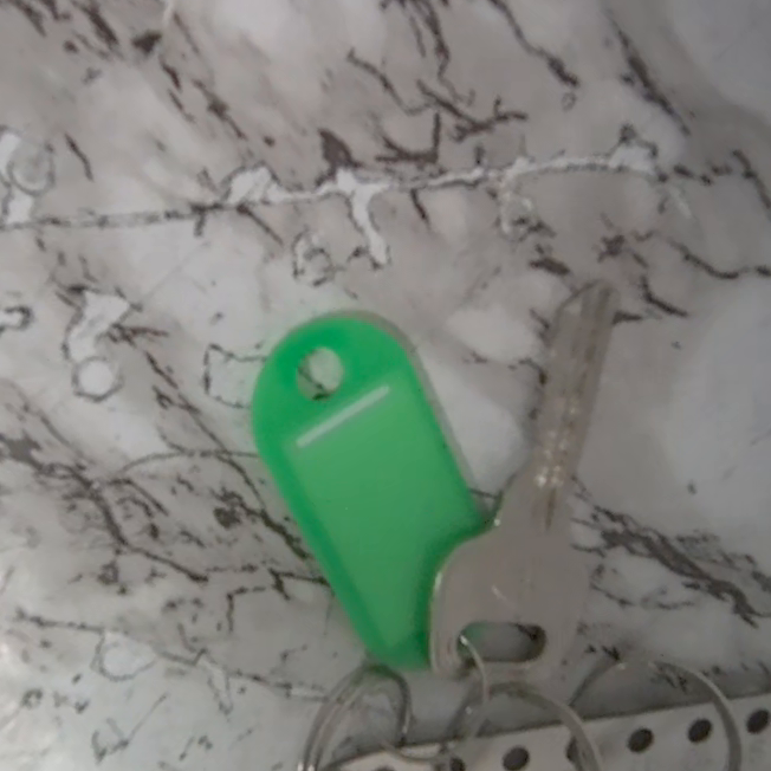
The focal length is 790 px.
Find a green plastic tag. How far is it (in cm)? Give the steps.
Location: (350, 436)
Edge pixels: (298, 328), (431, 593)
Size in pixels = sqrt((431 - 298)^2 + (593 - 328)^2) = 297 px
Physical size: about 3.9 cm
Distance from the camera = focal length * physical size / size in pixels = 790 * 3.9 / 297 = 10.4 cm
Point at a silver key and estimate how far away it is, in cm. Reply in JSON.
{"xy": [516, 575], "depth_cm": 11.3}
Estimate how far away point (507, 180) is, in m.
0.100
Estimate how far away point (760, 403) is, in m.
0.115
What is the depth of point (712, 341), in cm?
11.1
